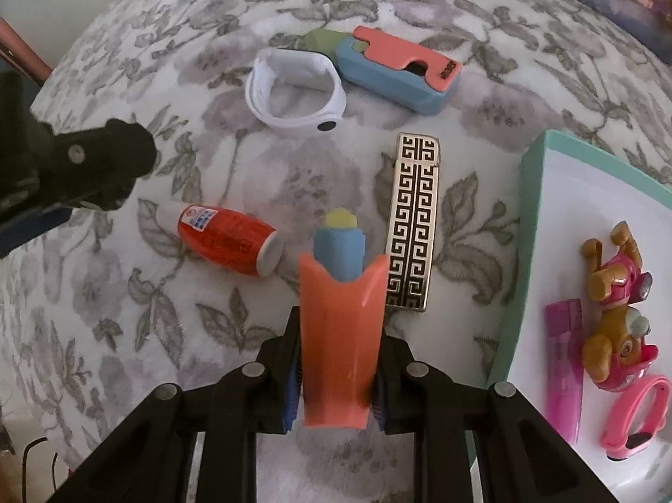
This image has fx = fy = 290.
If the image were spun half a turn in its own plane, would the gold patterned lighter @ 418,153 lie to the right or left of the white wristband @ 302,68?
Left.
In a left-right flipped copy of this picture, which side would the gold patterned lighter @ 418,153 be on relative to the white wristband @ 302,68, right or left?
Left.
